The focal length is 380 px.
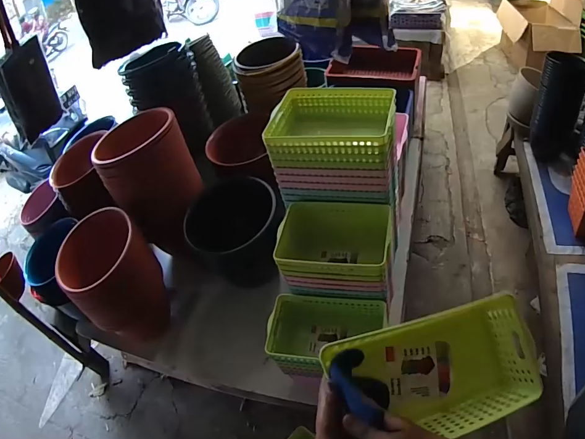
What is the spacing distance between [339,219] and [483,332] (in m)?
0.509

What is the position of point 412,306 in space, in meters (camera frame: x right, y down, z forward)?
(0.474, 0.352, 1.448)

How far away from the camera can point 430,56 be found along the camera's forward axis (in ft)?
8.076

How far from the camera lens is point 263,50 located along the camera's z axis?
142.0 cm

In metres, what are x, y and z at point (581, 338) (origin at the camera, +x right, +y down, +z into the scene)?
(0.833, 0.369, 0.849)

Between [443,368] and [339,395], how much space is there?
0.668ft

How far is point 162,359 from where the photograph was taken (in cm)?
115.2

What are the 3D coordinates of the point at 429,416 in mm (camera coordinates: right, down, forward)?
(187, 296, 485)

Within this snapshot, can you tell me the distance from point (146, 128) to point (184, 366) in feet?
2.448

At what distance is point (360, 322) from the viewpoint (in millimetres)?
925

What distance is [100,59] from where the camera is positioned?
0.661m

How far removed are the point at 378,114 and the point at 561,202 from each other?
0.849 m

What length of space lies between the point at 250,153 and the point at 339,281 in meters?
0.577

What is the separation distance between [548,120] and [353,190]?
98.5cm

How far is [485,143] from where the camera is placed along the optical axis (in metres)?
2.113

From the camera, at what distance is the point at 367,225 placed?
93.3 centimetres

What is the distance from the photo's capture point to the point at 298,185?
93.8 centimetres

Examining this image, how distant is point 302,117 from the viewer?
3.313 feet
